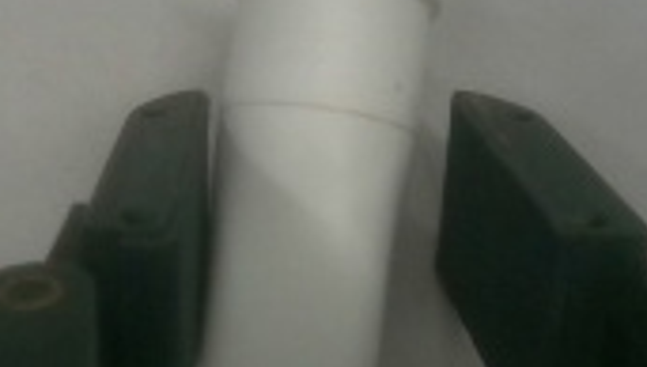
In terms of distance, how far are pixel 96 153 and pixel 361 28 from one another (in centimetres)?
4.3

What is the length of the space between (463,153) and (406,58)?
0.046ft

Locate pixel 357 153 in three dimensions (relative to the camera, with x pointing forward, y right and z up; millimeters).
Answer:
(91, 4, 3)

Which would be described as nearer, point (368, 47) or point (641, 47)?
point (368, 47)

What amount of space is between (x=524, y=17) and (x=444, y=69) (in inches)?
0.56

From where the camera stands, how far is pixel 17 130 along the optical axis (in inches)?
4.43

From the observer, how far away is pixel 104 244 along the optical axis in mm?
66

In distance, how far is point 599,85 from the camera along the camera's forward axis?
11.8cm

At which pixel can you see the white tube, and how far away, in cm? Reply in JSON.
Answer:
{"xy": [323, 213], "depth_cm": 9.0}

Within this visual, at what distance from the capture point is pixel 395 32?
0.09 meters

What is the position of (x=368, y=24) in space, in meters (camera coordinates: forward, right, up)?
(0.092, 0.005, 0.018)

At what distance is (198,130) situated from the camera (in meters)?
0.08

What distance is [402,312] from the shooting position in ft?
0.37

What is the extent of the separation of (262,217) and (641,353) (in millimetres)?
40

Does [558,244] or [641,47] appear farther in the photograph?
[641,47]

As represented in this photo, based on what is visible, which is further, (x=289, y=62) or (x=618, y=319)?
(x=289, y=62)

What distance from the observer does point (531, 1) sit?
11.9cm

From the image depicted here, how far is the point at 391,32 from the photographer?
9.3cm
